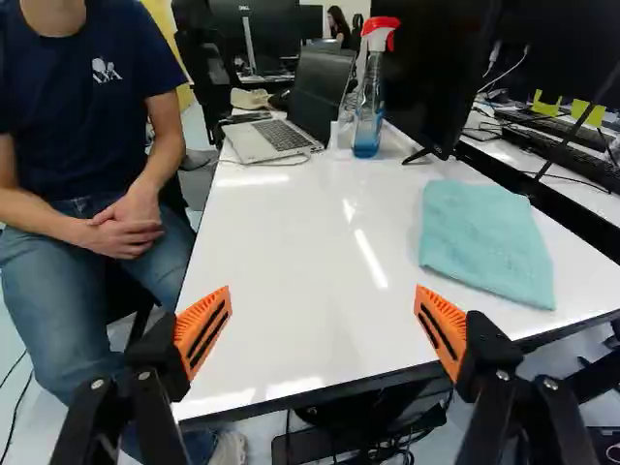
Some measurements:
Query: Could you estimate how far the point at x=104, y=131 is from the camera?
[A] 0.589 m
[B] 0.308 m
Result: A
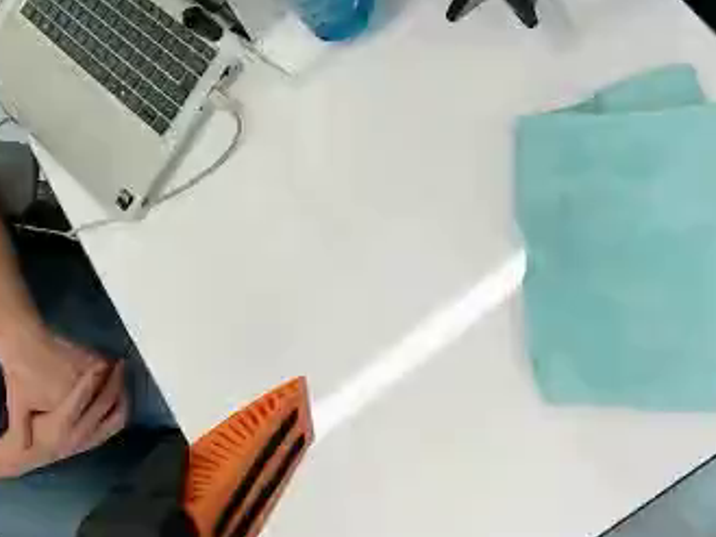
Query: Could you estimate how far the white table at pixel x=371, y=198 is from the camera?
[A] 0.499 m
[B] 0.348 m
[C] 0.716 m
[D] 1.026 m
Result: A
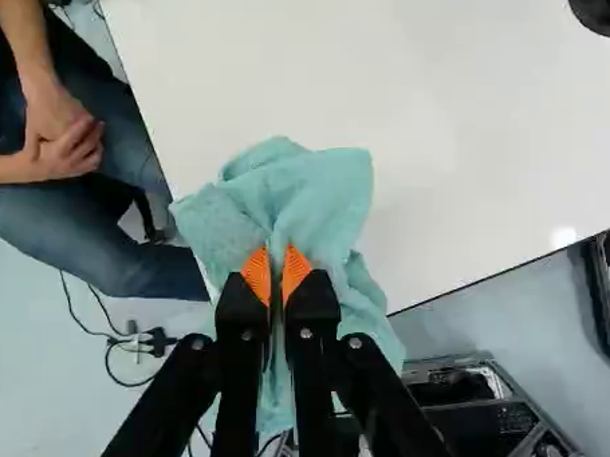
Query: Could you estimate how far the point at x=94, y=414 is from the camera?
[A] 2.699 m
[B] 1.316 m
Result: B
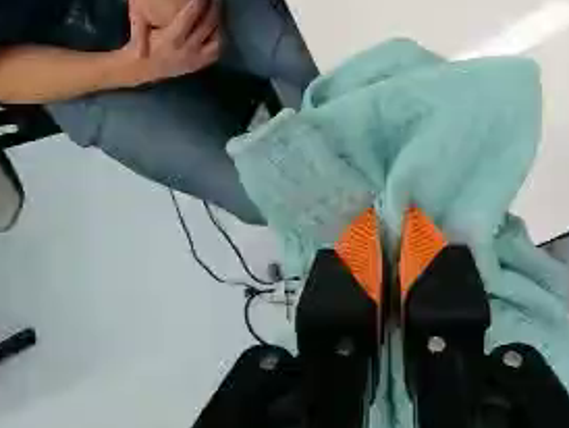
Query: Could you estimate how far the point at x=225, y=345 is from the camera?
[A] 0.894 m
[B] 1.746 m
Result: B
